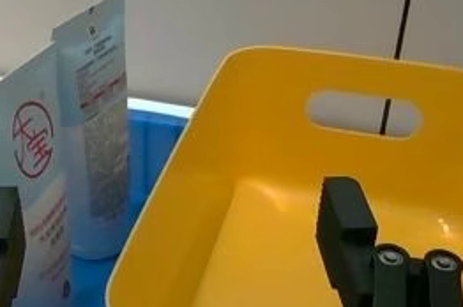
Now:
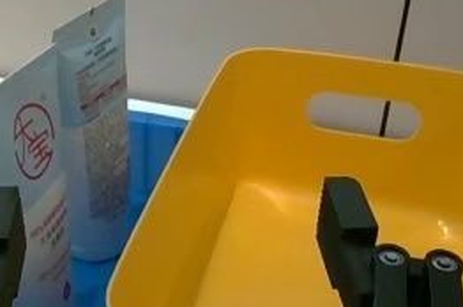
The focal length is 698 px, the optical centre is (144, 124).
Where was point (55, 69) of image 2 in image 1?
[54, 68]
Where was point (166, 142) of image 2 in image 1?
[166, 140]
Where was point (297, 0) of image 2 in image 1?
out of view
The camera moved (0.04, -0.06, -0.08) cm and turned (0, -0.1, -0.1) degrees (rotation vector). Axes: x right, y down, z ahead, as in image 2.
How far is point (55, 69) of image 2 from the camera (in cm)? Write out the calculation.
In image 1: (54, 68)
Lens distortion: small
With the camera's turn undone = (54, 68) rotated by (0, 0.1, 0.1) degrees = (55, 68)
Shift in y = 68 - 69 = -1 px, too small to triangulate
Estimated depth: about 35.6 cm
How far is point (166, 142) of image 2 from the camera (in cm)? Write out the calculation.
In image 1: (166, 140)
Lens distortion: small
With the camera's turn undone = (166, 140) rotated by (0, 0.1, 0.1) degrees = (167, 140)
Shift in y = 140 - 142 = -2 px, too small to triangulate
Estimated depth: about 49.5 cm
